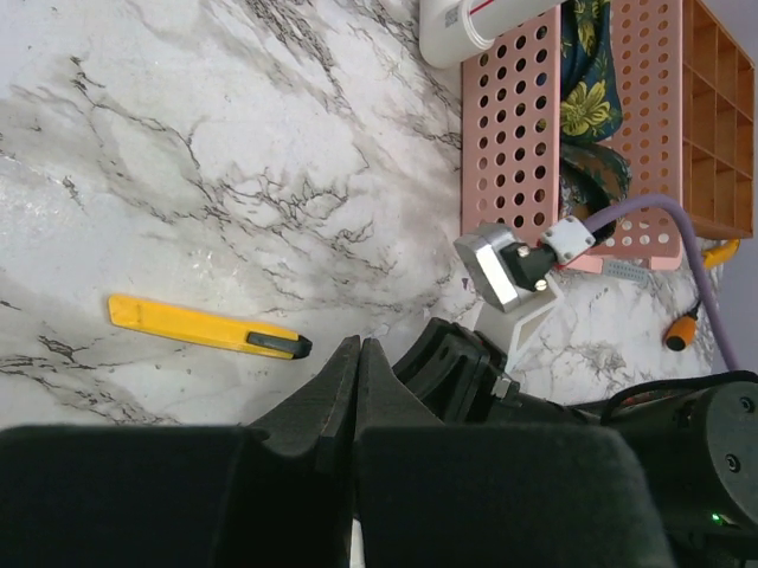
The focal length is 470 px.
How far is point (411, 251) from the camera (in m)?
0.319
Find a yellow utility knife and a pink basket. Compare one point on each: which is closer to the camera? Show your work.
Yellow utility knife: at (137, 314), depth ≈ 20.7 cm
Pink basket: at (512, 83), depth ≈ 30.8 cm
Compare the depths: 20.7 < 30.8
Closer to the camera: yellow utility knife
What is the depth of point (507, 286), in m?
0.226
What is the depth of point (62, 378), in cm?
19.5
